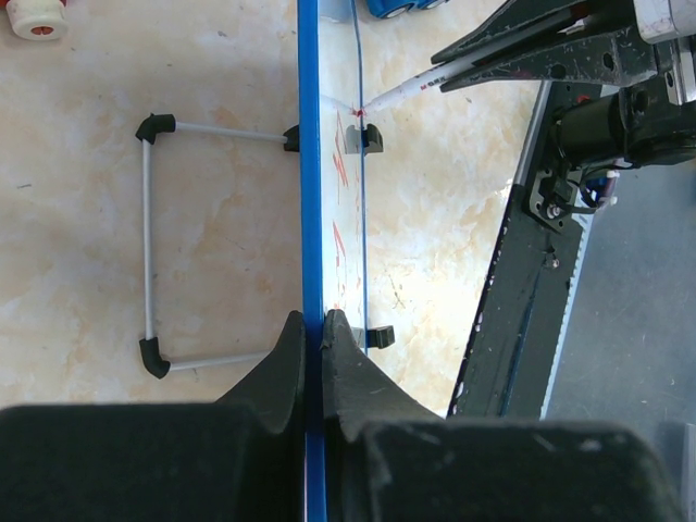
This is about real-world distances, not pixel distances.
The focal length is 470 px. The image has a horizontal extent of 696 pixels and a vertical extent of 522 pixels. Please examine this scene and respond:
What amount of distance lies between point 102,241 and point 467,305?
0.308m

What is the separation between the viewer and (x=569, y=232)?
1.702 feet

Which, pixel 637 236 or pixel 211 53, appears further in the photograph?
pixel 637 236

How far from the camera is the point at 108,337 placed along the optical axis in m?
0.266

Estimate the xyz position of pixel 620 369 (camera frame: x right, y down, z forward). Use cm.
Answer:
(32.0, 12.8, 57.2)

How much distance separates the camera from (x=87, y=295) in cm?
26.0

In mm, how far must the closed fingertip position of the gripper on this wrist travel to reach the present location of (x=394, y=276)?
244

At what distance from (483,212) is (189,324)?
0.950ft

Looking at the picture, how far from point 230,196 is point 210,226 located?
0.025 meters

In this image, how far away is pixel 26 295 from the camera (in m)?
0.243

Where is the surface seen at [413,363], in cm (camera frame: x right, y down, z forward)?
(5.4, 8.6, 39.9)

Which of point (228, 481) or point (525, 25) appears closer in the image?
point (228, 481)

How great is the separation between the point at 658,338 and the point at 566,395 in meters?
0.207

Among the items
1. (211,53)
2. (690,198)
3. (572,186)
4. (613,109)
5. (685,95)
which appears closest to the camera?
(685,95)

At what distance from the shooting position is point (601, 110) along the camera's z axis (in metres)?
0.453

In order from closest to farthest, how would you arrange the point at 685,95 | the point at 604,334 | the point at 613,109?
the point at 685,95 → the point at 613,109 → the point at 604,334

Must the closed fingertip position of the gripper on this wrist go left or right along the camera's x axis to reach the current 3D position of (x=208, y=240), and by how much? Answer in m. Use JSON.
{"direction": "left", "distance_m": 0.082}

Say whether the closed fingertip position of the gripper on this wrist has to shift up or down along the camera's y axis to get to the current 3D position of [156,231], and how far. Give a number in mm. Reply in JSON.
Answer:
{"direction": "up", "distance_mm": 38}

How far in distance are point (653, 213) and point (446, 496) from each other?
2.323ft

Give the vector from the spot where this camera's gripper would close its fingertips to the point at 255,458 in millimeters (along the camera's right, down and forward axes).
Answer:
(2, -3, -111)

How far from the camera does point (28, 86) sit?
0.803 feet

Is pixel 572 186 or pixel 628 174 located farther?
pixel 628 174

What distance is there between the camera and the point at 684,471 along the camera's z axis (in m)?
0.654

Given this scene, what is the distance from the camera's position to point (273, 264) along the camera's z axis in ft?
1.073

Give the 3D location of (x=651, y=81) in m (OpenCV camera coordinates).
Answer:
(0.253, -0.151, 0.406)

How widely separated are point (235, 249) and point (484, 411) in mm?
284

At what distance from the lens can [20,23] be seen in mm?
228
